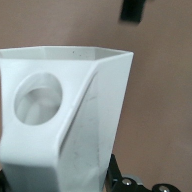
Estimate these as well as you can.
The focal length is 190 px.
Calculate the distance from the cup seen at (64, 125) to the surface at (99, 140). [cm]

Somewhere around 4.2 cm.

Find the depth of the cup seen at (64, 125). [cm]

Somewhere near 9.4 cm.

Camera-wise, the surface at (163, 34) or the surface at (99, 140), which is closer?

Looks like the surface at (99, 140).

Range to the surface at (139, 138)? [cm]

It's roughly 55.8 cm from the lens.

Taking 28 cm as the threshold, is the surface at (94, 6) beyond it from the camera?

yes

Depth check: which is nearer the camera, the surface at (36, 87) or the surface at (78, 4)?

It looks like the surface at (36, 87) is nearer.

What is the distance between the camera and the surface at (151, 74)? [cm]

Approximately 59.6 cm.

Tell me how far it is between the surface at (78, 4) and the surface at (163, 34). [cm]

Just about 28.1 cm.

